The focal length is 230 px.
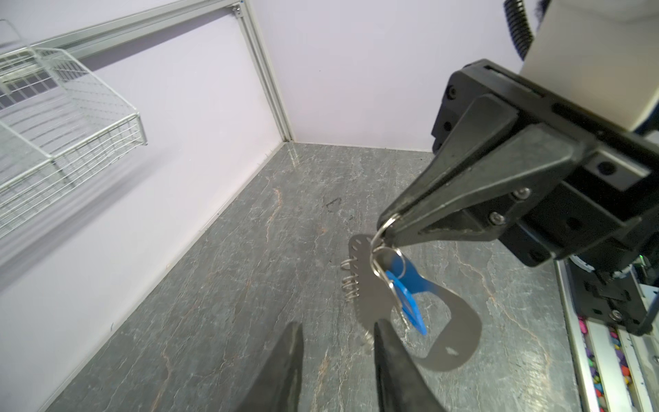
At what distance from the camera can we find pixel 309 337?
1.206ft

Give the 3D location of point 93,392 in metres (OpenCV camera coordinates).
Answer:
(-0.392, 0.288, 0.378)

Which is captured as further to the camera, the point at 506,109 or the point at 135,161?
the point at 135,161

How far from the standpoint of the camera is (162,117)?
50.6 centimetres

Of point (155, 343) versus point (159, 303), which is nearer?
point (155, 343)

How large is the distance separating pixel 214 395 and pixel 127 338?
22.9 centimetres

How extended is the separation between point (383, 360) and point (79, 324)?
61.4cm

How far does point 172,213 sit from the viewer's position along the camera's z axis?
21.60 inches

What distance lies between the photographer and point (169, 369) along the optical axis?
1.241 feet

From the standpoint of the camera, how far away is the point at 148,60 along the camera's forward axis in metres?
0.466

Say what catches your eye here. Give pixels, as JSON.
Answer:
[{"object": "blue-tagged key", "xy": [406, 290]}]

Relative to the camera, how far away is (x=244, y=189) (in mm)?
677

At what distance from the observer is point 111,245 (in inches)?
17.85

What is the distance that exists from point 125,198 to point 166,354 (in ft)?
0.964

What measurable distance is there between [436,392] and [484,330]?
0.105 m

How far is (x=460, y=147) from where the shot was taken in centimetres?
10.7

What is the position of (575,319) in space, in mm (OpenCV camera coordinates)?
(333, 149, 318)

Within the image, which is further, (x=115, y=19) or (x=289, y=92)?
(x=289, y=92)
